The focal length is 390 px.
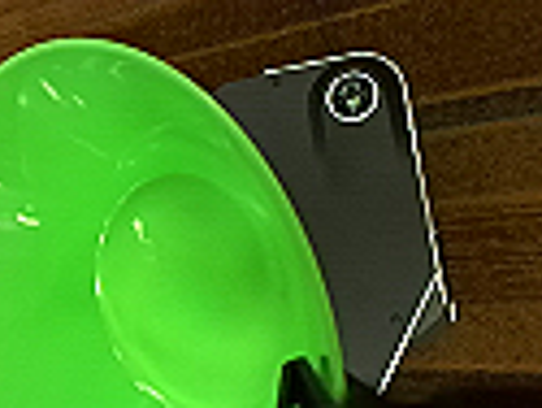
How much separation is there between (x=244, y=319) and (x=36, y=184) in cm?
10.1

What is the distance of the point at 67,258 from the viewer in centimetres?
16.8

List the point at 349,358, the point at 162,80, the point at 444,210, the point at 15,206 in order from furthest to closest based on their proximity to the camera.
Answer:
the point at 444,210
the point at 349,358
the point at 15,206
the point at 162,80

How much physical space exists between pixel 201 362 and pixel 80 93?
4.58 inches

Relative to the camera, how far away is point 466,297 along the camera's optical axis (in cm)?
65.4

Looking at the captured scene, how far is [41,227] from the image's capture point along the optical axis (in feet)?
0.528

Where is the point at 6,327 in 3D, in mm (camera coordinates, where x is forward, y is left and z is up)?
(158, 110, -52)

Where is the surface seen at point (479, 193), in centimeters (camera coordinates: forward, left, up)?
(64.1, -33.0, 1.7)

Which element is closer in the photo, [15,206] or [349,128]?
[15,206]

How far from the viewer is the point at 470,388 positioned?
673mm

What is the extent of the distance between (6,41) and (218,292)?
3.532ft

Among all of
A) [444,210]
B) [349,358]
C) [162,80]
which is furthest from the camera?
[444,210]

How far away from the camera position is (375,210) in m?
0.450

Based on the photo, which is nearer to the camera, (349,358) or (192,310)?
(192,310)

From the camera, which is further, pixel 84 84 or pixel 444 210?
pixel 444 210

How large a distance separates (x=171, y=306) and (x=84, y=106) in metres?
0.087

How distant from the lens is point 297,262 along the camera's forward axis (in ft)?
0.370

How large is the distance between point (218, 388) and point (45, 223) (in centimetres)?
10.0

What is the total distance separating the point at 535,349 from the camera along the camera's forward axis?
63.3cm

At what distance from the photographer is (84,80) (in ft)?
0.437

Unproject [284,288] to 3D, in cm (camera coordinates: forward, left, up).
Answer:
(13.9, -0.4, -3.0)

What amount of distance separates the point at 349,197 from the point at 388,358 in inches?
7.03

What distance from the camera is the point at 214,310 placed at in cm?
15.8
